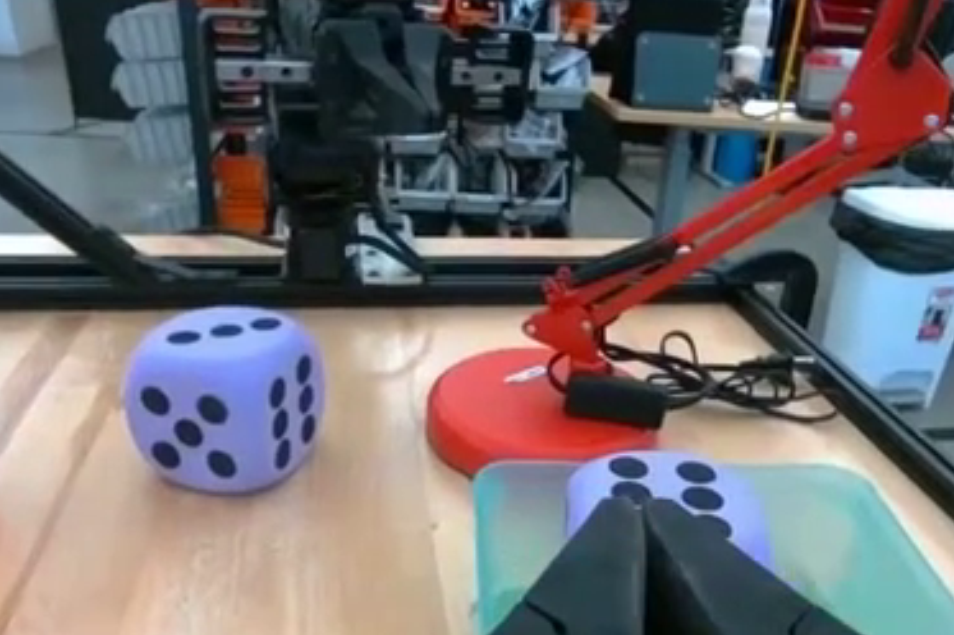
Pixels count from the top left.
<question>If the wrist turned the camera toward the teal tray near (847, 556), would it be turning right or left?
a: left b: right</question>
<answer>b</answer>
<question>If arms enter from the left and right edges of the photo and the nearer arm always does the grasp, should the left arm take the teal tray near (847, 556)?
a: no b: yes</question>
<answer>a</answer>
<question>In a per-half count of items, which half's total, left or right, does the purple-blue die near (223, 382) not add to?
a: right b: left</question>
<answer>a</answer>
